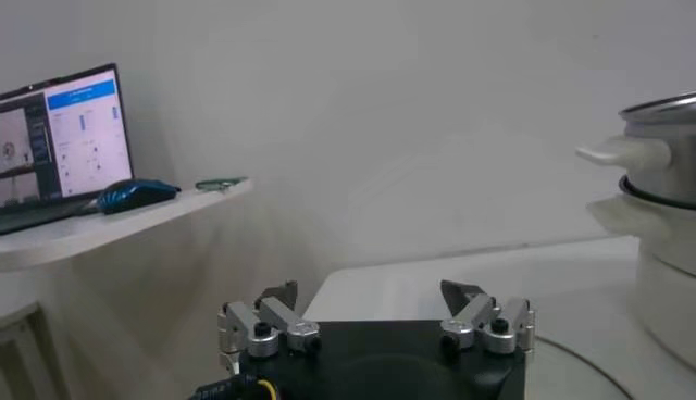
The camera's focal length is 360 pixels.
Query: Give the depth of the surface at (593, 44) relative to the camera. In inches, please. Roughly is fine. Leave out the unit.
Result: 21
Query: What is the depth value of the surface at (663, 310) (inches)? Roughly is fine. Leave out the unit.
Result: 12
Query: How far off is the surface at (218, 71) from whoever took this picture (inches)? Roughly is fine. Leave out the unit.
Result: 27
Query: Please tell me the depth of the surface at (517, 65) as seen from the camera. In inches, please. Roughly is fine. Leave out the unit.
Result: 23
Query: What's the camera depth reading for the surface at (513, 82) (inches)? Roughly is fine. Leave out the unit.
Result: 23
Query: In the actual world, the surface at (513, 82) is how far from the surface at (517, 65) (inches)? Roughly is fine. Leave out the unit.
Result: 1
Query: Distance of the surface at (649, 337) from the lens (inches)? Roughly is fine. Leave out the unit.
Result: 14
